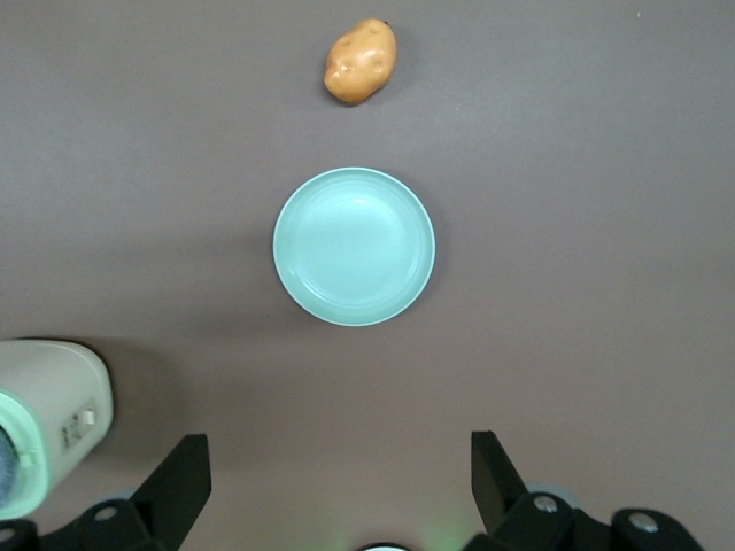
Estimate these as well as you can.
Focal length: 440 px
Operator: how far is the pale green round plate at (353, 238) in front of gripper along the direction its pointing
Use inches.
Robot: around 16.2 inches
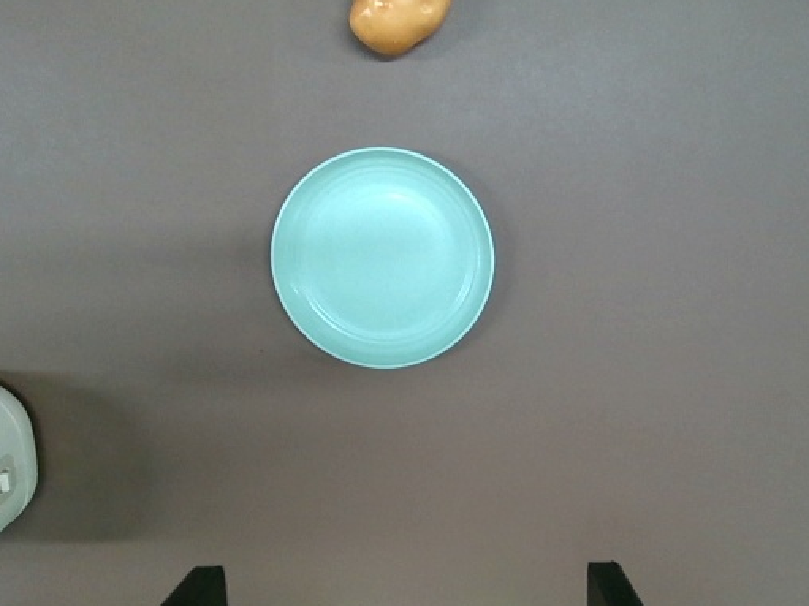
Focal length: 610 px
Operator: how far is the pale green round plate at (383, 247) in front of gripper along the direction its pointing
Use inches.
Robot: around 16.3 inches
